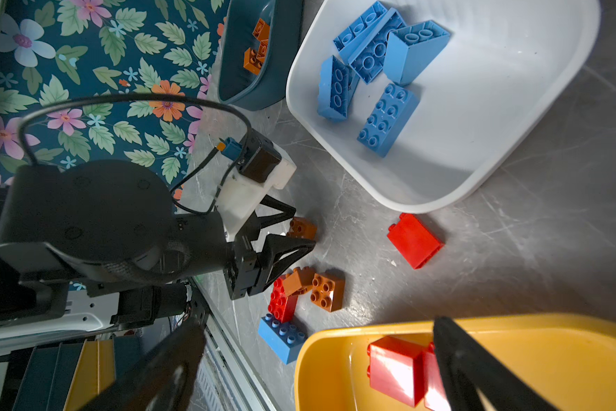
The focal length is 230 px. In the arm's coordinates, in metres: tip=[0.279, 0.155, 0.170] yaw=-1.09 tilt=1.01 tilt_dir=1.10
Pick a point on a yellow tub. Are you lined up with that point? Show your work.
Yellow tub: pixel (570, 355)
Going straight down, the gripper lands at: (435, 295)
Error right in the image ≈ 0.077 m
Error up in the image ≈ -0.030 m
Image right, in the arm's axes = (cos(yaw), sin(yaw)) = (cos(-1.09), sin(-1.09)) = (0.462, -0.887)
Image up, in the arm's axes = (-sin(yaw), cos(yaw)) = (0.887, 0.462)
Move = error right × image right + error up × image up = 0.077 × (0.462, -0.887) + (-0.030) × (0.887, 0.462) = (0.009, -0.082) m
Target = tip + move = (0.279, 0.155) + (0.009, -0.082) = (0.288, 0.073) m
Distance to move = √(0.009² + (-0.082)²) = 0.082 m
Lined up (within 0.02 m)? 0.082 ≥ 0.02, so no
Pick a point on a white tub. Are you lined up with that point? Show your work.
White tub: pixel (519, 46)
Going straight down, the gripper lands at: (435, 295)
Error right in the image ≈ 0.095 m
Error up in the image ≈ 0.180 m
Image right, in the arm's axes = (cos(yaw), sin(yaw)) = (cos(-1.09), sin(-1.09)) = (0.462, -0.887)
Image up, in the arm's axes = (-sin(yaw), cos(yaw)) = (0.887, 0.462)
Move = error right × image right + error up × image up = 0.095 × (0.462, -0.887) + 0.180 × (0.887, 0.462) = (0.204, -0.001) m
Target = tip + move = (0.279, 0.155) + (0.204, -0.001) = (0.483, 0.154) m
Distance to move = √(0.204² + (-0.001)²) = 0.204 m
Lined up (within 0.02 m)? 0.204 ≥ 0.02, so no
